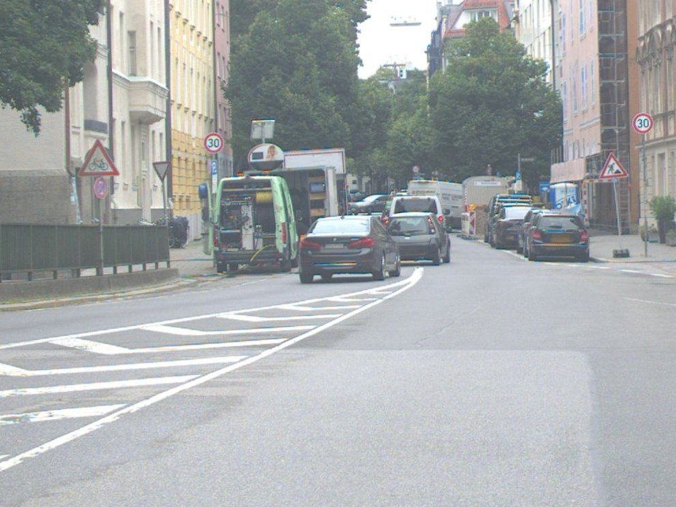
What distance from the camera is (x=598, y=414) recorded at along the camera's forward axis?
1753 cm

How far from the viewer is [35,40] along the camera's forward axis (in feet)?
151

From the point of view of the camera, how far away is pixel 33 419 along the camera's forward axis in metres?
16.9

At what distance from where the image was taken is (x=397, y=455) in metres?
14.6

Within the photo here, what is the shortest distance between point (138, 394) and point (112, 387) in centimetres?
82

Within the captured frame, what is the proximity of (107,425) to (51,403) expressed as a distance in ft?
6.35

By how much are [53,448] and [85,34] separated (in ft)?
109

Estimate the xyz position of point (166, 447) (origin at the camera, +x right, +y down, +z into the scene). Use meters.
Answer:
(-1.10, 1.23, 15.05)

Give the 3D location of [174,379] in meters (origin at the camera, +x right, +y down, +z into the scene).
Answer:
(-1.44, 1.11, 20.86)

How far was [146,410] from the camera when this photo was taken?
1772 centimetres

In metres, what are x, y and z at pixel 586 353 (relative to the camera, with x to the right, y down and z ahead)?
(2.66, 1.06, 25.03)

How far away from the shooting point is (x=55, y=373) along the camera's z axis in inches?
864

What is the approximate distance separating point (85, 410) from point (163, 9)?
203 ft

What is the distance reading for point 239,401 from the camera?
61.1ft

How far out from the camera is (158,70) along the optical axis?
7886cm

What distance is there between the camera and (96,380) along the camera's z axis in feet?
68.6
